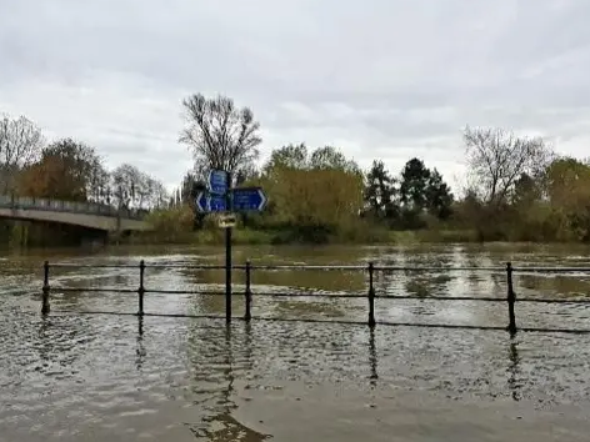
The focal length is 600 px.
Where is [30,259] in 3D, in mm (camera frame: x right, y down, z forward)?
(-15733, 2269, 35179)

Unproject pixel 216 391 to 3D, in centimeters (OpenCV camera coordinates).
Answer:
(-88, 191, 668)

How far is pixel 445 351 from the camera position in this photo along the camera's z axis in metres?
8.59

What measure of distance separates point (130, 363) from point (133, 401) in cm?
172

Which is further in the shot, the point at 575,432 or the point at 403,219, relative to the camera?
the point at 403,219

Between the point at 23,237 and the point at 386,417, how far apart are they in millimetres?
61181

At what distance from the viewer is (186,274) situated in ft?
77.7

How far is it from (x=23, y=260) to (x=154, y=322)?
26153 mm

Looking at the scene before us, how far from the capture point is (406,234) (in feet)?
210

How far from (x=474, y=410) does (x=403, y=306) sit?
766 centimetres

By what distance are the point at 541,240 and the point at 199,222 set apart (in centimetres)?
3320

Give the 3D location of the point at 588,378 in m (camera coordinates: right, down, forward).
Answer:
(3.40, 1.84, 7.05)

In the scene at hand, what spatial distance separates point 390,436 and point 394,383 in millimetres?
1646

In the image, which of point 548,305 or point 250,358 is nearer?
point 250,358

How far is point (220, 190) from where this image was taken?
10.1 meters

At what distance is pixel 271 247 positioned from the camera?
51092 millimetres

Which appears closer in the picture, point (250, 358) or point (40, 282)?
point (250, 358)

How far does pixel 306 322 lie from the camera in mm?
11121

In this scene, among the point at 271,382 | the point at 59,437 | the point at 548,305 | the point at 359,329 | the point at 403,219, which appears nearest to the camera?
the point at 59,437

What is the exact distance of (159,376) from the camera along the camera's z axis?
7326 mm

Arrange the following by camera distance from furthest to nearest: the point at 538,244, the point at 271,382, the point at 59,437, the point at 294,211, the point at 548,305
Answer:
1. the point at 294,211
2. the point at 538,244
3. the point at 548,305
4. the point at 271,382
5. the point at 59,437

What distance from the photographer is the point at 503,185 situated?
63335 mm

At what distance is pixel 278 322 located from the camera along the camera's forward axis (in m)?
11.0
